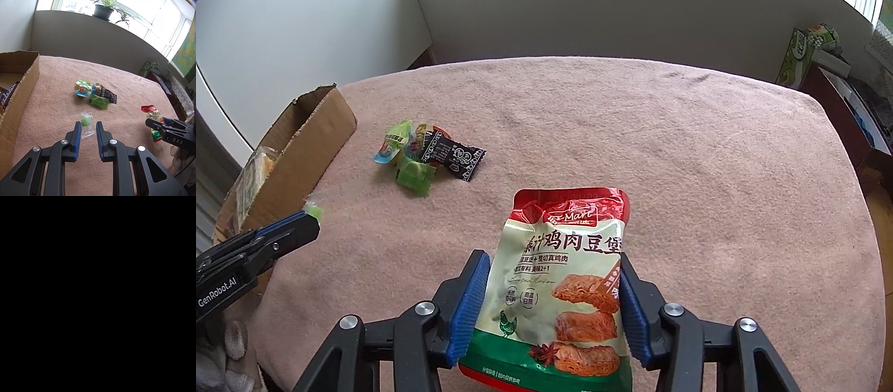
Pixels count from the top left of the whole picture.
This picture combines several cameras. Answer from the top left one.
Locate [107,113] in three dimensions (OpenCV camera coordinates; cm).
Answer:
(2.2, 3.4, 20.1)

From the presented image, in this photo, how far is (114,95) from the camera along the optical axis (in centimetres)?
24.1

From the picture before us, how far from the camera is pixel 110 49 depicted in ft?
2.316

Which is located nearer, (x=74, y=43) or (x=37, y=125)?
(x=37, y=125)

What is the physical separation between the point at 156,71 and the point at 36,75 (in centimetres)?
108.2

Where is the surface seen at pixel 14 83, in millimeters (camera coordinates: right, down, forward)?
(-191, -36, 146)

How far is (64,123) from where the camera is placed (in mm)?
148

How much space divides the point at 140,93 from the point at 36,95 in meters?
0.324

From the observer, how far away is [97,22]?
509 millimetres

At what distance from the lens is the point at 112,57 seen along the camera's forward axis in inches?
30.44

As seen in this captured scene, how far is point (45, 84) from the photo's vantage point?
0.187 m

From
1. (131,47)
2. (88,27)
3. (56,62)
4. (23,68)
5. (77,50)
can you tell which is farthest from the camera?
(131,47)

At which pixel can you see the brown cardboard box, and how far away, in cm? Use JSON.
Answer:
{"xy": [28, 87], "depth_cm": 13.1}

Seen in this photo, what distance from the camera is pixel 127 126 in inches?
7.73

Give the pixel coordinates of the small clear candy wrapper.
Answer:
[85, 124]

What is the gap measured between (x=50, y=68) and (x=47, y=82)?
5.7 centimetres

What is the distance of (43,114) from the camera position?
0.465 feet

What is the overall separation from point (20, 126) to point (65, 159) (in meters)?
0.110
